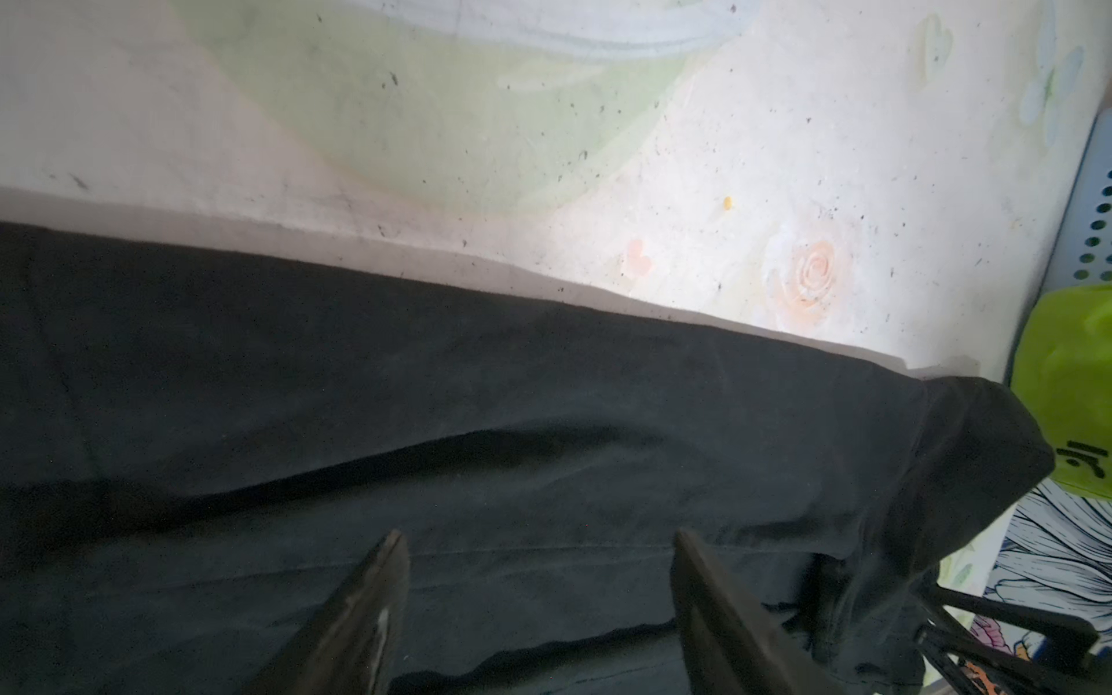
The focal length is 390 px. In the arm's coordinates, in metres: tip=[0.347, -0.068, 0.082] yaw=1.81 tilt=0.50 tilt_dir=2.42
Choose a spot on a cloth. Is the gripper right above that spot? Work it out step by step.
Cloth: at (249, 411)
Where the gripper would land: (468, 440)
Error right in the picture ≈ -0.068 m
Error up in the picture ≈ 0.024 m
Picture right, in the arm's axes = (cos(yaw), sin(yaw)) = (cos(1.81), sin(1.81)) = (-0.237, 0.972)
Picture up, in the arm's axes = (-sin(yaw), cos(yaw)) = (-0.972, -0.237)
Move = error right · picture right + error up · picture up = -0.068 · (-0.237, 0.972) + 0.024 · (-0.972, -0.237) = (-0.007, -0.072) m
Target = tip + move = (0.347, -0.068) + (-0.007, -0.072) = (0.340, -0.140) m
Distance to move = √((-0.007)² + (-0.072)²) = 0.072 m
Lined up (within 0.02 m)? 0.072 ≥ 0.02, so no
